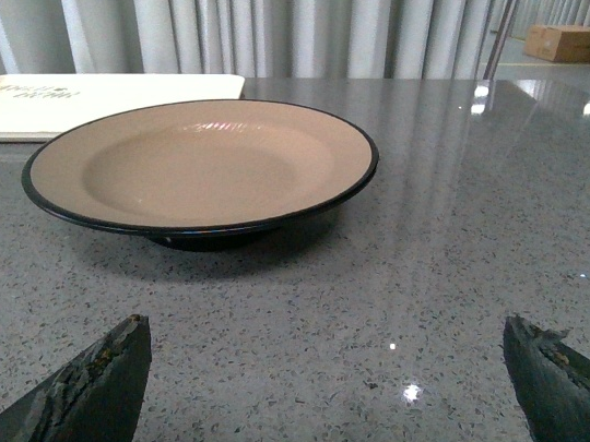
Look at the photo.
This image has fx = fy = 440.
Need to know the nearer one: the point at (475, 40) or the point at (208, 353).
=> the point at (208, 353)
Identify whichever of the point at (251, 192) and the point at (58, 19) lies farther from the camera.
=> the point at (58, 19)
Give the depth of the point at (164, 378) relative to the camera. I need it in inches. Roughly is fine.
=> approx. 7 inches
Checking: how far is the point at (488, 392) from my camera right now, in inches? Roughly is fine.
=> approx. 7 inches
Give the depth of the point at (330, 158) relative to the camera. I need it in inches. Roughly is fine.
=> approx. 12 inches
